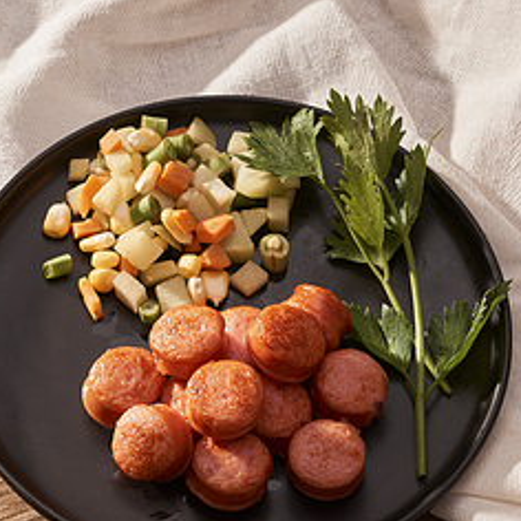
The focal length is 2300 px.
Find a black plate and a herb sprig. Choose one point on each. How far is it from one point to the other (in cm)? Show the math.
Black plate: at (58, 349), depth ≈ 87.5 cm
Herb sprig: at (378, 237), depth ≈ 87.8 cm
Gap across the image ≈ 13.0 cm
Depth gap = 87.8 - 87.5 = 0.3 cm
Total distance = √(gap across the image² + depth gap²) = √(13.0² + 0.3²) = 13.0 cm
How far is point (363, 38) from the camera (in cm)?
96.8
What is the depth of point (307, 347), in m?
0.829
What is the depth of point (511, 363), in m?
0.871
